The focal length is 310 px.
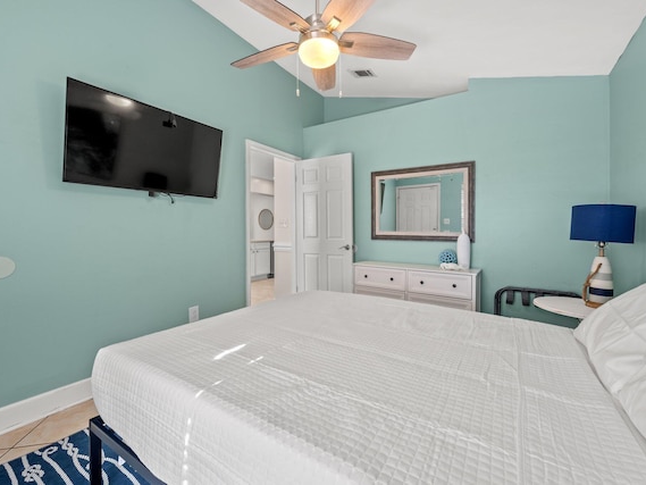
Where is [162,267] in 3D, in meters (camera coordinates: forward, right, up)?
(2.65, -1.33, -0.21)

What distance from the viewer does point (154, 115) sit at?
95.0 inches

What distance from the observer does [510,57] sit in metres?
2.67

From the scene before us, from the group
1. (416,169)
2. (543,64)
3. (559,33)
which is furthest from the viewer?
(416,169)

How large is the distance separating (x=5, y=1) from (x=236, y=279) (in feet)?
8.09

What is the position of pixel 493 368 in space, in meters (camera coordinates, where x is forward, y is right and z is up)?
(1.12, 0.62, -0.46)

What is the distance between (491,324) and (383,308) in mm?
601

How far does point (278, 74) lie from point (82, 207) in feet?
8.65

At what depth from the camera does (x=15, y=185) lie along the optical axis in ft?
6.16

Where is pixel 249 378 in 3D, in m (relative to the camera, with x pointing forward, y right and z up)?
(1.08, -0.25, -0.47)

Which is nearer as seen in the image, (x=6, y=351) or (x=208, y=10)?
(x=6, y=351)

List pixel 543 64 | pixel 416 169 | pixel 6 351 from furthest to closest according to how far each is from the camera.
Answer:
1. pixel 416 169
2. pixel 543 64
3. pixel 6 351

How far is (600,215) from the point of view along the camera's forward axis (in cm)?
198

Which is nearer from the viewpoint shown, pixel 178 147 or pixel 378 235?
pixel 178 147

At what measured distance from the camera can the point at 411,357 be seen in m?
1.23

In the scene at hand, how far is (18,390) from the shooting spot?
1915 millimetres

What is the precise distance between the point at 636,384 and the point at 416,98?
3889 millimetres

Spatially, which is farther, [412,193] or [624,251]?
[412,193]

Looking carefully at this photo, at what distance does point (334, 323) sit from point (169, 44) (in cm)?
266

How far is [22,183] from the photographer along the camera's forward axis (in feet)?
6.24

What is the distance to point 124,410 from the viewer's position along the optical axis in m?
1.16

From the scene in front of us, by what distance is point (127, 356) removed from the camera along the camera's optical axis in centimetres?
126

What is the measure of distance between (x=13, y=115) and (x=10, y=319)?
1.19 meters
